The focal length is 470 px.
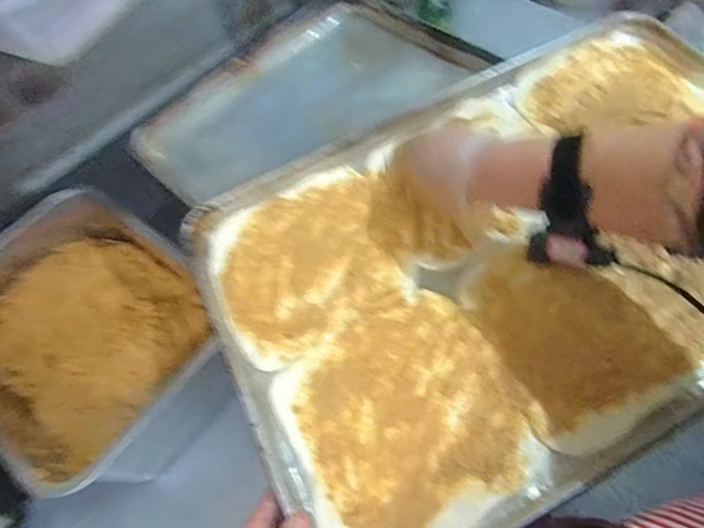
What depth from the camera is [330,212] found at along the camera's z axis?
1.653 feet

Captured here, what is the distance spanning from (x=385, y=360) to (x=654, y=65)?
480 mm

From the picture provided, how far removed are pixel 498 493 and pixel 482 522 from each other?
0.025 metres

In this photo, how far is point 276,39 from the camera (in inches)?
28.03

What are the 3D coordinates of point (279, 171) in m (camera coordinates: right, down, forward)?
(-0.079, -0.102, 0.529)

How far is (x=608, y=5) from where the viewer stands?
1.369 meters

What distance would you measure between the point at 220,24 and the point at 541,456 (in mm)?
974

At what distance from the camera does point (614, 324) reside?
0.394 metres

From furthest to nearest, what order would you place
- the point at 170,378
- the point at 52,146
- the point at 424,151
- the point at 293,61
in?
1. the point at 52,146
2. the point at 293,61
3. the point at 170,378
4. the point at 424,151

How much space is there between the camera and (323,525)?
1.180 feet

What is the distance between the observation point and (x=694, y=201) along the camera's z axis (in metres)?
0.272

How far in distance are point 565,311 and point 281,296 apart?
26.7 centimetres

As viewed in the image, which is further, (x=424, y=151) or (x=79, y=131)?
(x=79, y=131)

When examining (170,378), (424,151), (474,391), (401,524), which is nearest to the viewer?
(401,524)

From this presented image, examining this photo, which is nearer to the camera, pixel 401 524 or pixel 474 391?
pixel 401 524

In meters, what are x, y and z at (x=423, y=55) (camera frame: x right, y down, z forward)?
(0.098, -0.282, 0.638)

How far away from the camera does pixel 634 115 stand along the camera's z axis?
1.659 feet

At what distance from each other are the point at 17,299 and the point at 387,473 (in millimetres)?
541

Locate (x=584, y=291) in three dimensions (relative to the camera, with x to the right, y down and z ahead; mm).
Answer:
(213, 25, 412)

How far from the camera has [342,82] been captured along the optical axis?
0.648 meters

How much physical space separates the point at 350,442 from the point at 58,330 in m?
0.460

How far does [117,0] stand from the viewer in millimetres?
573
